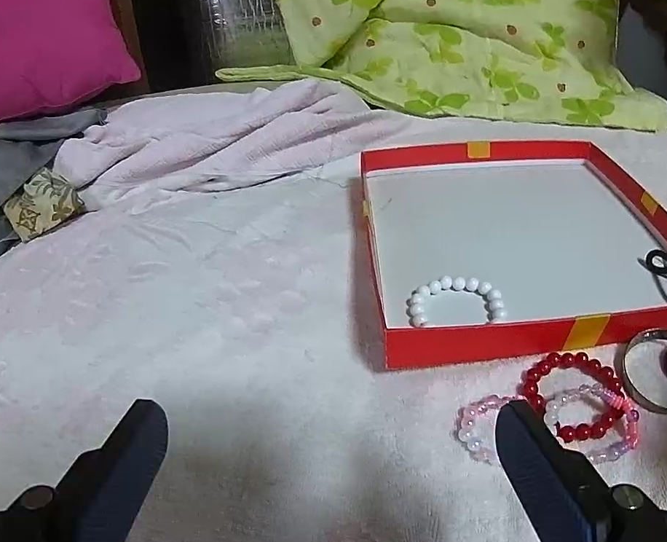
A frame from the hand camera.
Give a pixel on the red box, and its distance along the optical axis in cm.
column 475, row 346, 24.6 cm
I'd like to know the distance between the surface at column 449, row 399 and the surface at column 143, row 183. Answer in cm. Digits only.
48.5
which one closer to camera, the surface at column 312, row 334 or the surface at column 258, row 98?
surface at column 312, row 334
